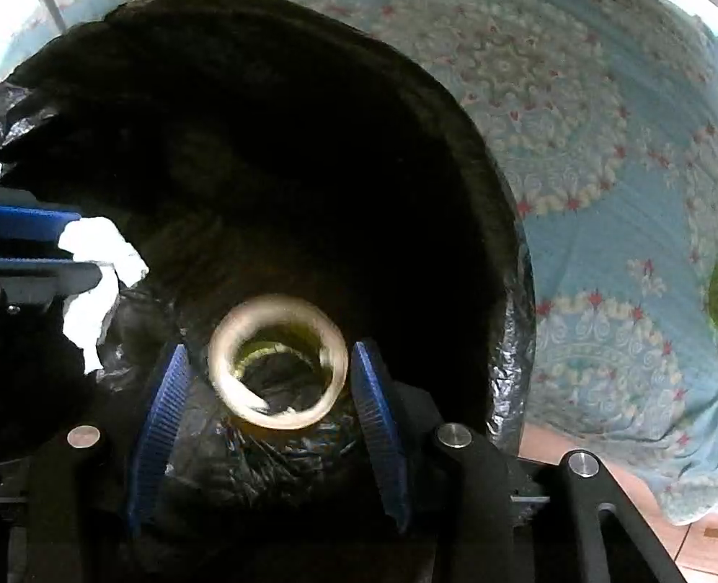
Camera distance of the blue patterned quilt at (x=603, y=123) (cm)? 29.2 cm
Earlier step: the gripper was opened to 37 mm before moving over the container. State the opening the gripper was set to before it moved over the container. The gripper was opened to 37 mm.
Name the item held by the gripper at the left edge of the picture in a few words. A crumpled white tissue or scrap
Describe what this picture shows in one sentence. A gripper with blue-padded jaws is positioned around a ring-shaped roll over a black plastic-lined container, while another gripper at the left holds a crumpled white piece and a patterned blue cloth lies to the right.
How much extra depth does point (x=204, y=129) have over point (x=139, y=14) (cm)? 5.4 cm
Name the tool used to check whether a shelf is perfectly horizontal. A spirit level
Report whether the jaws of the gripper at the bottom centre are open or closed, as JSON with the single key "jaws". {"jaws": "open"}
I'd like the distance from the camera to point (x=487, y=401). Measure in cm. 9.9 cm
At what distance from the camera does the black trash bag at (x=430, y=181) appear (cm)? 12.2 cm
